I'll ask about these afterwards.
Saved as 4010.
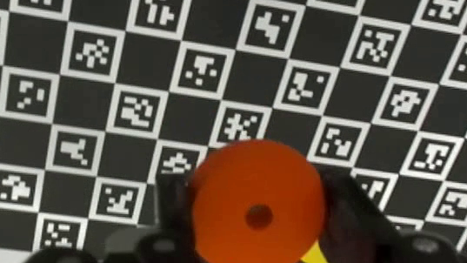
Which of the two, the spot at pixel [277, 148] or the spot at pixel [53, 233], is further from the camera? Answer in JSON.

{"value": "spot at pixel [53, 233]"}

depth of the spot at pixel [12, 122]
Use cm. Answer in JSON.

{"value_cm": 22.4}

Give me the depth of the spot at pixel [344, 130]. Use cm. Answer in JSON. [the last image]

{"value_cm": 25.3}

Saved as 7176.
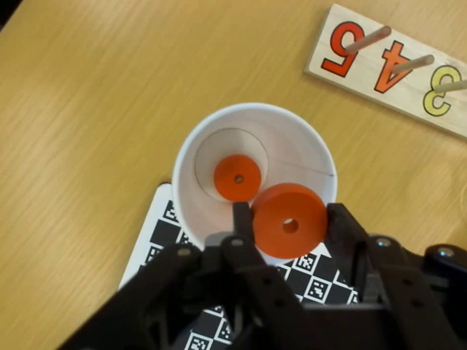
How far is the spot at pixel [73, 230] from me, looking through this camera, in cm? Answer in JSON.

{"value_cm": 28.7}

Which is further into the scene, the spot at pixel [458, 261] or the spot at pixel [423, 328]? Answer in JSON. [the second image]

{"value": "spot at pixel [458, 261]"}

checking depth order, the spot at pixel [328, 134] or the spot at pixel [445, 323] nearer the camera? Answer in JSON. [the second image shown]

{"value": "spot at pixel [445, 323]"}

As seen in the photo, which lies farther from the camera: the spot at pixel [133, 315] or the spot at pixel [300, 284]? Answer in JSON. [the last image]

{"value": "spot at pixel [300, 284]"}

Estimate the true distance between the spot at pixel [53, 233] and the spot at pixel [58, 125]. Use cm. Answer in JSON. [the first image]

{"value_cm": 4.9}

